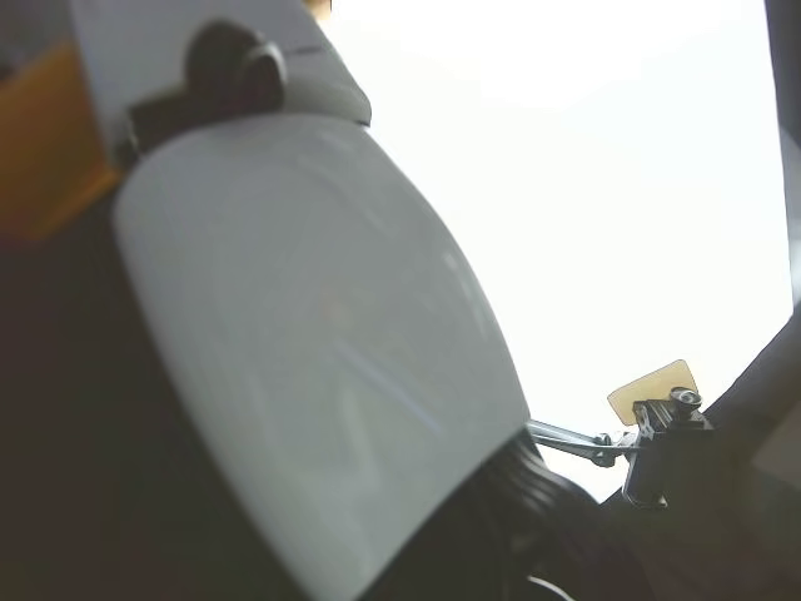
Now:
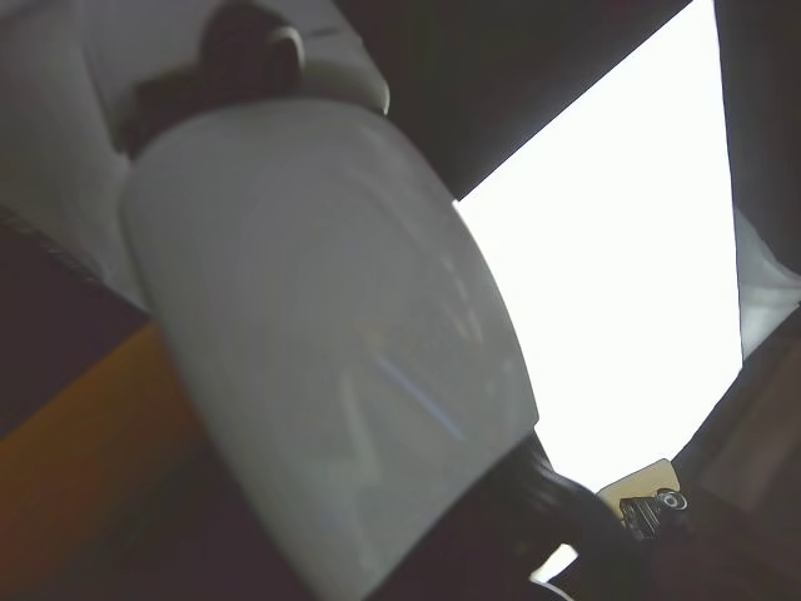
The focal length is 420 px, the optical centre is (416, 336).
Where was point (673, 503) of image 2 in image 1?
[689, 400]
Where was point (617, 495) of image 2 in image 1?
[631, 398]
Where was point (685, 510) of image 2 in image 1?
[701, 406]
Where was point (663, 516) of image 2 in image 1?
[678, 414]
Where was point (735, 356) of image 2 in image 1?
[783, 295]
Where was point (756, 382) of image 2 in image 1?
out of view
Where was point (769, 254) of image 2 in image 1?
out of view
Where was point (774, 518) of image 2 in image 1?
out of view
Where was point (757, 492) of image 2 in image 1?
out of view
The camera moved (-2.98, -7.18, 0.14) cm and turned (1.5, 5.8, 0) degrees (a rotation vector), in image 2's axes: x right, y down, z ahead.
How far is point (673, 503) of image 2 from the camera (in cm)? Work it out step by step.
In image 1: (689, 400)
Lens distortion: too large to triangulate
Depth ~ 30.2 cm
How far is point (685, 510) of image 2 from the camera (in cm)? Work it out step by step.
In image 1: (701, 406)
Lens distortion: too large to triangulate
Depth ~ 29.7 cm
